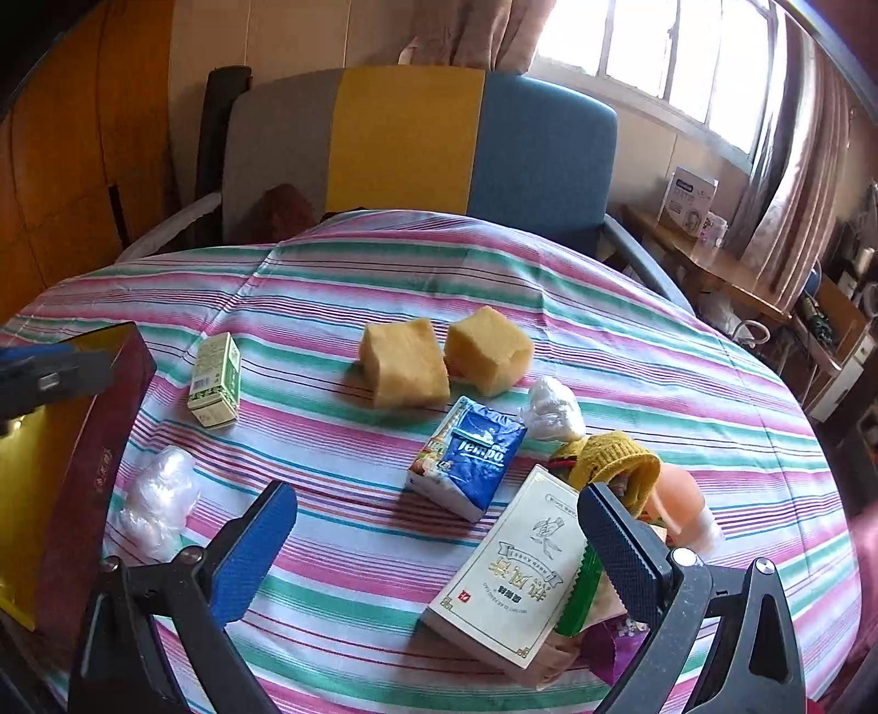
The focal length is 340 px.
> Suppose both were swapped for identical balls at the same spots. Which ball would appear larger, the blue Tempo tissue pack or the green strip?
the green strip
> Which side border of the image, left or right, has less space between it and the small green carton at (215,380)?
left
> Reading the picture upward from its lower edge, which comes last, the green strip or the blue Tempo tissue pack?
the blue Tempo tissue pack
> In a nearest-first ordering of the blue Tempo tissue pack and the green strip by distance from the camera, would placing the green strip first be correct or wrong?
correct
